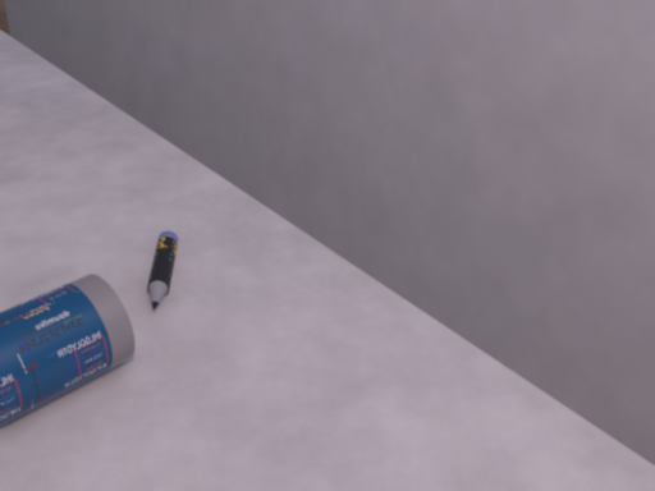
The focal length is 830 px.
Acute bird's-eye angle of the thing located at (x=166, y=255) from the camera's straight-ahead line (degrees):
4°
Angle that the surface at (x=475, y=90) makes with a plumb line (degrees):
0°
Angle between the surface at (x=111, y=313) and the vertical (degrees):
40°
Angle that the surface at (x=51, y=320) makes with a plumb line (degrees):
63°
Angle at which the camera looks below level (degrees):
31°
